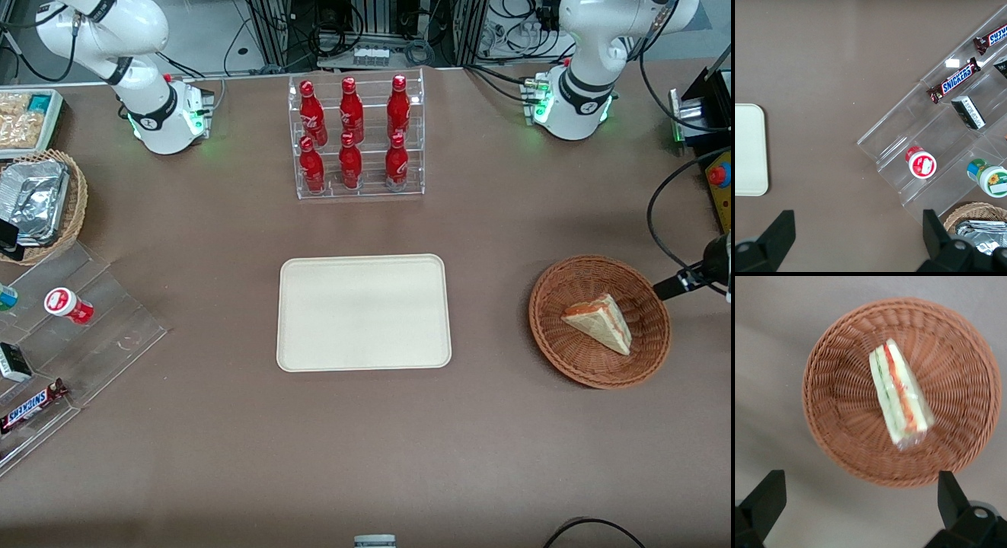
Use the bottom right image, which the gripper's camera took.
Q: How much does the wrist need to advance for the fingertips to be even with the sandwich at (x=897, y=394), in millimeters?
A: 177 mm
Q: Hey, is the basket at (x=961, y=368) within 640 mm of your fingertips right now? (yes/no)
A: Yes
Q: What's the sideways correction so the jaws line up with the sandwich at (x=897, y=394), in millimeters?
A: 32 mm right
